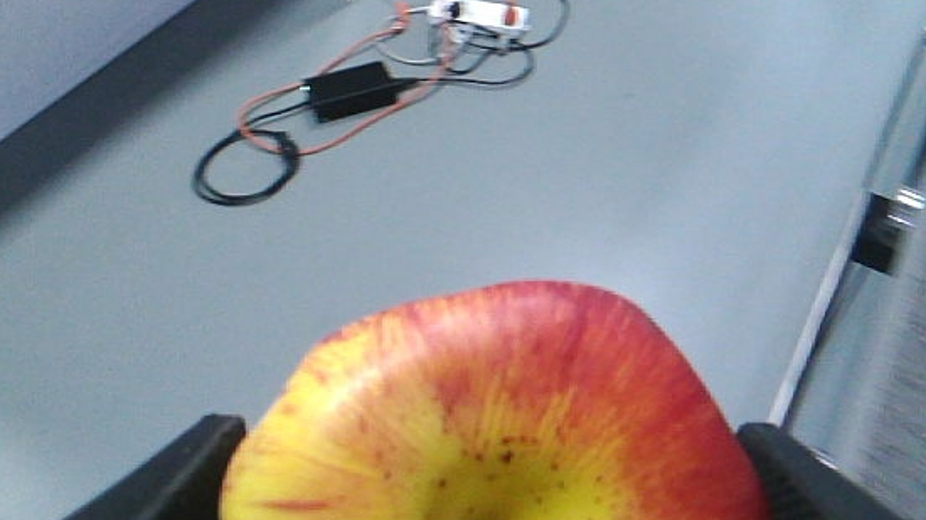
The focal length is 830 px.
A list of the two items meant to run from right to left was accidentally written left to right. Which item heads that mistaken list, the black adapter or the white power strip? The black adapter.
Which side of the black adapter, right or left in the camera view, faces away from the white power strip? Left.
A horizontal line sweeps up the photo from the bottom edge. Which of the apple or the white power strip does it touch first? The apple.
